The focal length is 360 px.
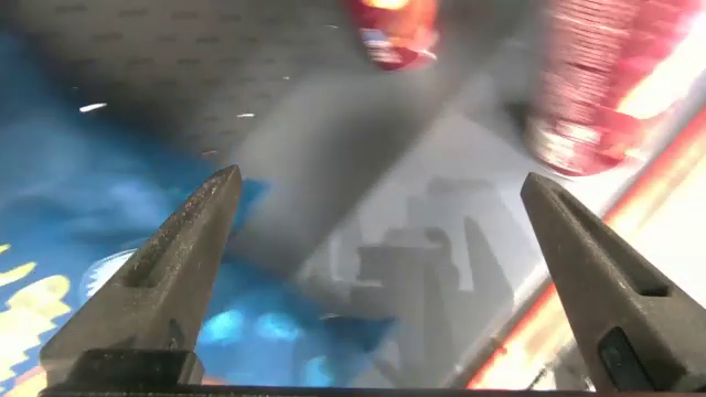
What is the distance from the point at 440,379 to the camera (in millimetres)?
222

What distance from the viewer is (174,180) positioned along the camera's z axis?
9.39 inches

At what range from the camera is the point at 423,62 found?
316mm

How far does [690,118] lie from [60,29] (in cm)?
40.0

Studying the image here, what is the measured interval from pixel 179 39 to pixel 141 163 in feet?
0.358

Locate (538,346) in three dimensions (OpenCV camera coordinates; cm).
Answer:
(11.4, 9.0, 22.3)

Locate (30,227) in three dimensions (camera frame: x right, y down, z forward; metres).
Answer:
(-0.137, 0.011, 0.150)

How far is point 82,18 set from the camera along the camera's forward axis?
223 mm

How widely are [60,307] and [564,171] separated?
0.897 feet

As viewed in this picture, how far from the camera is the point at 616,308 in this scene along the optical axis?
7.5 centimetres

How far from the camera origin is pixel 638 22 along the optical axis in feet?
0.420

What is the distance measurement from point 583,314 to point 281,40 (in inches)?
12.01

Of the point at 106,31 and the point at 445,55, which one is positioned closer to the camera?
the point at 106,31

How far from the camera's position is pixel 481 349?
221mm

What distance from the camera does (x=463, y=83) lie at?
11.51 inches

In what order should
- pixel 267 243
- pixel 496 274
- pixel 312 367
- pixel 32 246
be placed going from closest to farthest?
pixel 32 246
pixel 312 367
pixel 496 274
pixel 267 243

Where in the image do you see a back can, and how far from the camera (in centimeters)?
(392, 22), 27.6 centimeters

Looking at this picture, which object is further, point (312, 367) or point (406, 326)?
point (406, 326)
